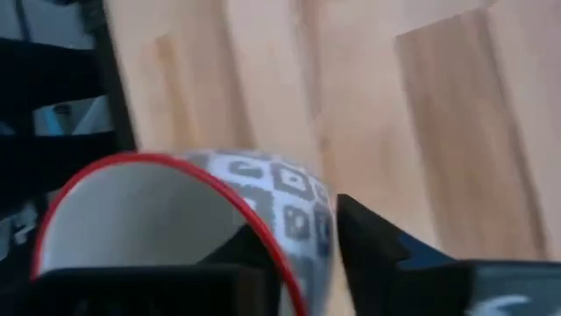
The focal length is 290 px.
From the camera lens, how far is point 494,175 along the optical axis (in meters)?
0.13

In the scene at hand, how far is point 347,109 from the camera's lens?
0.15 metres

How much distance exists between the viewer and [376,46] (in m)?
0.14

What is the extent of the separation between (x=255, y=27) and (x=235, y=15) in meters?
0.02

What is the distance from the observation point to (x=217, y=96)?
18.2cm

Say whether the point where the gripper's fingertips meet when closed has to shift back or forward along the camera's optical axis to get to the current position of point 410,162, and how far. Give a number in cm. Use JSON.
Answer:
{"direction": "forward", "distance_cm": 3.6}

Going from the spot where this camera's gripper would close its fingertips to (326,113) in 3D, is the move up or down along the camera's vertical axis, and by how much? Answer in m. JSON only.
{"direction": "up", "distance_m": 0.043}

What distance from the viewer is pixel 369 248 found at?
7.4cm

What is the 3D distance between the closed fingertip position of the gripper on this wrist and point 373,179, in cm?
5.7

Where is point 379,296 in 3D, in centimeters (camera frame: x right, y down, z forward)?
(2.3, 3.4, 6.9)

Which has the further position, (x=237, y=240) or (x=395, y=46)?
(x=395, y=46)

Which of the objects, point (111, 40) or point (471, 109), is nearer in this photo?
point (471, 109)

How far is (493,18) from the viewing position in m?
0.13

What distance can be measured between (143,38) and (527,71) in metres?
0.22

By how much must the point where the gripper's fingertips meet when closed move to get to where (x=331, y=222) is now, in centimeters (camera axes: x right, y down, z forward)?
(0.5, 0.3, -1.2)

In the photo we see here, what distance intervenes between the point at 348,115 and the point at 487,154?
0.223ft

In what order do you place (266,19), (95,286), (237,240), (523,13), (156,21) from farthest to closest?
(156,21), (266,19), (523,13), (237,240), (95,286)

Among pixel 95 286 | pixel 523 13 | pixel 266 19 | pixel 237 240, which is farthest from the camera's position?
pixel 266 19

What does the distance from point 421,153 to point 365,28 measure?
69mm

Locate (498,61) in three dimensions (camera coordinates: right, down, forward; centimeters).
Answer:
(9.6, -4.4, 12.7)

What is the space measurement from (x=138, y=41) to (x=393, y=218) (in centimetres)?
20.4

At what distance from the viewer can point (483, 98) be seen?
5.13 inches

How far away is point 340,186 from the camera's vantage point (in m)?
0.16

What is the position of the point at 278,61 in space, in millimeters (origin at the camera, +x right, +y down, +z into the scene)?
(-4, -56, 165)

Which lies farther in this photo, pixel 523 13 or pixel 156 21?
pixel 156 21

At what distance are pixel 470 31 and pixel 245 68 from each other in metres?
0.12

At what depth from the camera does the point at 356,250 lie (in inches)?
3.26
